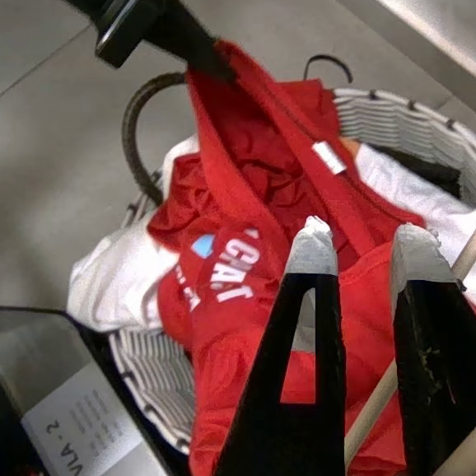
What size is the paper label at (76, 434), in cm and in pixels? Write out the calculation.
Actual size ≈ 9.7 cm
Edge pixels: (41, 457), (122, 405)
Size in the image = √((122 − 41)² + (457 − 405)²) = 96 px
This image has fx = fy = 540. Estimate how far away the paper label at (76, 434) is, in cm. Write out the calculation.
Depth = focal length × actual size ÷ size in the image = 540 × 9.7 ÷ 96 = 54.6 cm
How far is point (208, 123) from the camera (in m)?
0.402
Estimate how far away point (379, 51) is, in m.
0.878
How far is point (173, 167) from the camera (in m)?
0.470
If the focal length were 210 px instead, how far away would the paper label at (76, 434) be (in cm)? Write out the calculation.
Depth = focal length × actual size ÷ size in the image = 210 × 9.7 ÷ 96 = 21.2 cm
